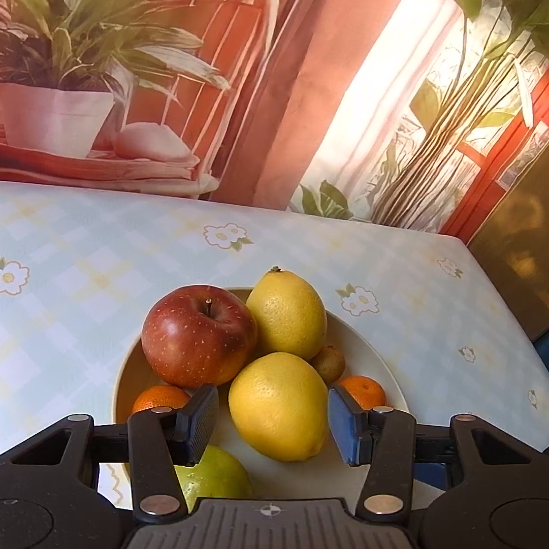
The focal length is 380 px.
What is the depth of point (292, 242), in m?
0.363
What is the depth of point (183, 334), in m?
0.181
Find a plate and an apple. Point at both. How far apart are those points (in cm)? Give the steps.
Plate: pixel (370, 360), depth ≈ 26.5 cm
Apple: pixel (198, 335), depth ≈ 18.3 cm
Gap in the image plane ≈ 10.9 cm
Depth gap = 26.5 - 18.3 = 8.2 cm
Straight-line distance = sqrt(gap in the image plane^2 + depth gap^2) = sqrt(10.9^2 + 8.2^2) = 13.6 cm
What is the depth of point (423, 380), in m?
0.303
